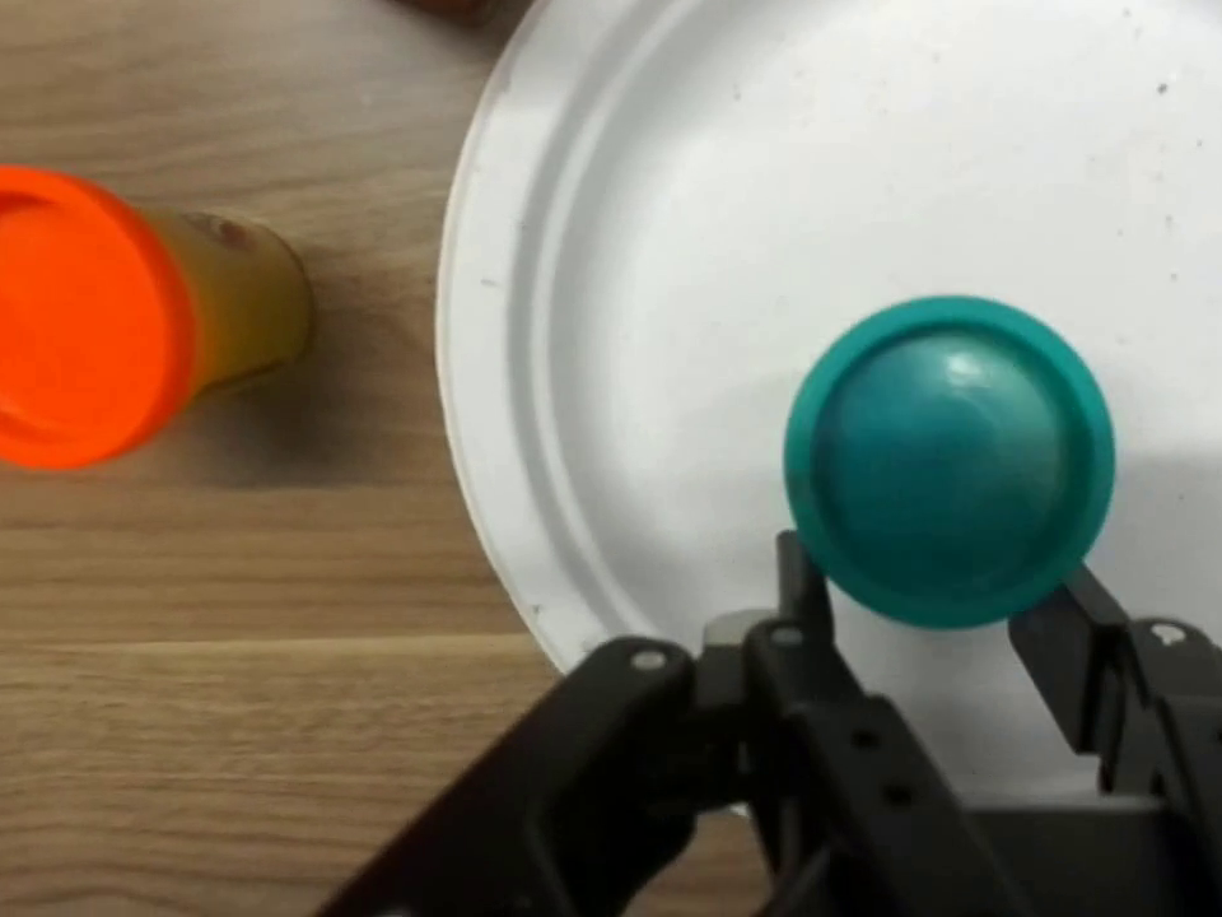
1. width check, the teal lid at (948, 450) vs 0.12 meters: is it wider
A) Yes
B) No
B
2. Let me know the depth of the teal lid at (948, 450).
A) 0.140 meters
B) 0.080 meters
A
